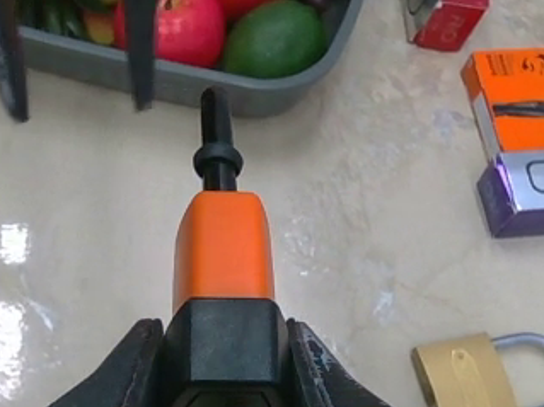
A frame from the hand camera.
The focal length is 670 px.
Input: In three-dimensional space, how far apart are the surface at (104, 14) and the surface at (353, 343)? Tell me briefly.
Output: I get 29.1 cm.
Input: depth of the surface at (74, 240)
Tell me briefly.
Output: The depth is 45.1 cm.
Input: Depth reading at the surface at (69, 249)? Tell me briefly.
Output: Somewhere near 44.7 cm.
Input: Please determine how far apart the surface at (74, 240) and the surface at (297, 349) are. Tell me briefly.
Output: Somewhere around 35.9 cm.
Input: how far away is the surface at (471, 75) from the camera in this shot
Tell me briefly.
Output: It's 53.5 cm away.
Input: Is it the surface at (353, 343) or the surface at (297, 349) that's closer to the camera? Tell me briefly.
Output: The surface at (297, 349), I think.
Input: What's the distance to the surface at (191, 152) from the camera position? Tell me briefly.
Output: Somewhere near 49.3 cm.
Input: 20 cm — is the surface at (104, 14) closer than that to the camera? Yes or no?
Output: No
